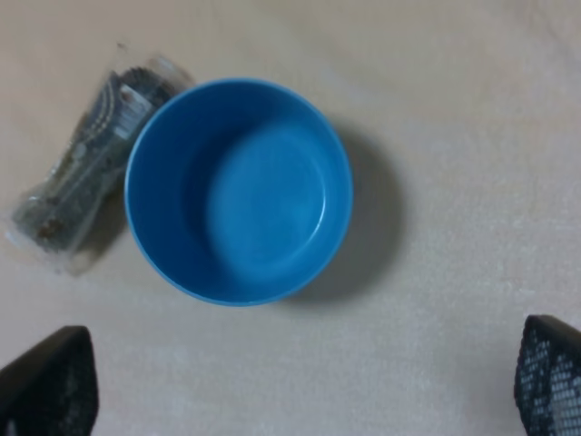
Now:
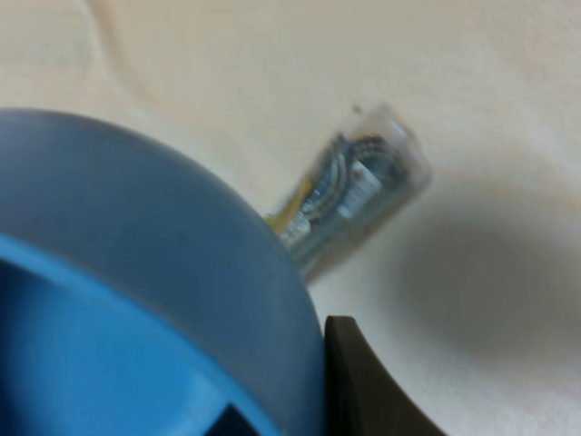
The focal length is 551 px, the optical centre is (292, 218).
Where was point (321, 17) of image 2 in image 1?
out of view
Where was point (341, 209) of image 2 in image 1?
[117, 130]
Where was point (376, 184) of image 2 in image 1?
[146, 105]
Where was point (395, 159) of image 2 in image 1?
[163, 85]
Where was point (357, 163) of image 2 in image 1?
[124, 86]
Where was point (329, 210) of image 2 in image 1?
[103, 130]
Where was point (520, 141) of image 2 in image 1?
[275, 63]
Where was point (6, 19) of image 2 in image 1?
out of view
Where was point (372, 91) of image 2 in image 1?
[143, 42]
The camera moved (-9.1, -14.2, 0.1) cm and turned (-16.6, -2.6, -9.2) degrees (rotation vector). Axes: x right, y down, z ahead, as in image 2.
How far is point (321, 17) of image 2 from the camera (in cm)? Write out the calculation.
In image 1: out of view, so can't triangulate
Depth by eye ≈ 28.4 cm
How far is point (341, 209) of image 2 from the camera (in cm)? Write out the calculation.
In image 1: (117, 130)
Lens distortion: small
With the camera's turn undone = (117, 130) rotated by (16.6, 2.6, 9.2) degrees = (159, -72)
Shift in y = -72 - 209 = -281 px
Pixels from centre = -72 - 218 = -290 px
Depth = (focal length · move down - pixels from centre · move ahead) / shift = (551 · (-14.2) - (-290) · 0.1) / (-281) = (-7824.2 - (-29)) / (-281) = -7795.2 / (-281) = 27.7 cm
